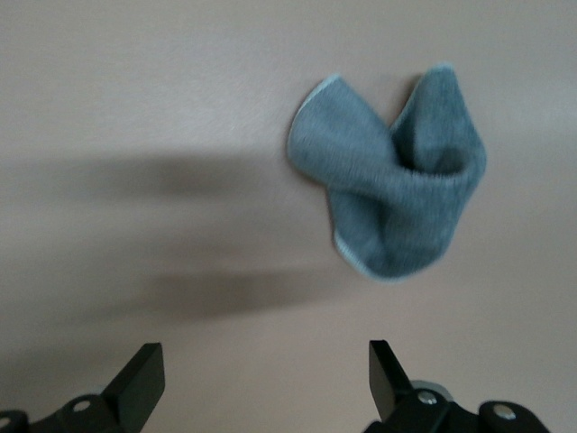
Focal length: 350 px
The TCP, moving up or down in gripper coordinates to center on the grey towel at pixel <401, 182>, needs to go 75 mm up.
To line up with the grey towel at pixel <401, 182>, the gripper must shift right.
